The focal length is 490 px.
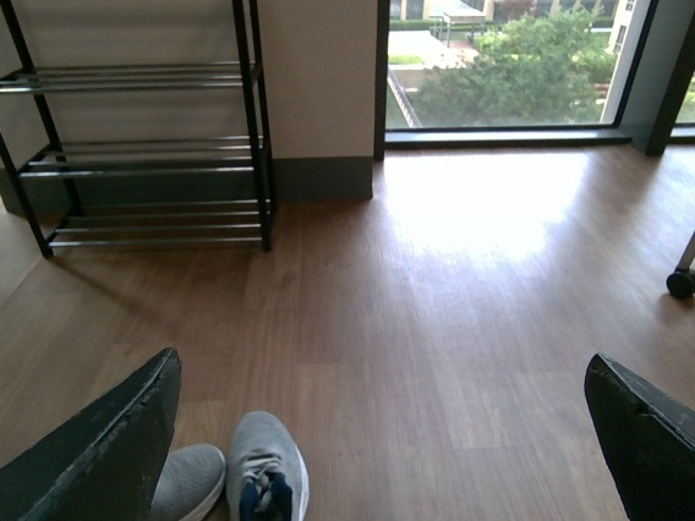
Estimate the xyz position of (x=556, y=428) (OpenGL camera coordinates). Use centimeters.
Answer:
(29.3, -23.6, -68.4)

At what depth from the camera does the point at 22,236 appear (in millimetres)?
1094

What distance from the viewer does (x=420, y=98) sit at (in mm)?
1563

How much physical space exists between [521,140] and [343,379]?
113.0 cm

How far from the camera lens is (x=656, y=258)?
1028 mm

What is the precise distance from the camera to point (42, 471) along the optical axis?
65 millimetres

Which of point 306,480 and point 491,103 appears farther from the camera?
point 491,103

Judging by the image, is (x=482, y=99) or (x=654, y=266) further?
(x=482, y=99)

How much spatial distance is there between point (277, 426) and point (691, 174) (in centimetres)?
139.9

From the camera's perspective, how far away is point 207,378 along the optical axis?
0.751 meters

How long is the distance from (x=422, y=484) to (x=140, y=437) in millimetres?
607

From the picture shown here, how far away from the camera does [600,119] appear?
5.332ft

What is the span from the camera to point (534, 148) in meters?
1.553

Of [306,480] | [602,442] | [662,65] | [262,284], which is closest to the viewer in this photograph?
[602,442]

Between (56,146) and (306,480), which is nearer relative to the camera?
(306,480)

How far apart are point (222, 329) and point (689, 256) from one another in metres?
0.877

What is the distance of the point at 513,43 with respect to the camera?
1.483 metres

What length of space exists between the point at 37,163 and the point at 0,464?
713mm

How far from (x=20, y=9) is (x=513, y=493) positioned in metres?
1.203

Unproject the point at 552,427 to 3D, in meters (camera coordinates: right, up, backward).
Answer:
(0.288, -0.235, -0.686)

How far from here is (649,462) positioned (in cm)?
8.0

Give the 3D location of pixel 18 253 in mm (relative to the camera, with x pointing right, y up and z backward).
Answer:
(-706, 15, -1033)

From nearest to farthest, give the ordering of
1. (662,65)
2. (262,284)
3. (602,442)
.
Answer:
(602,442)
(262,284)
(662,65)
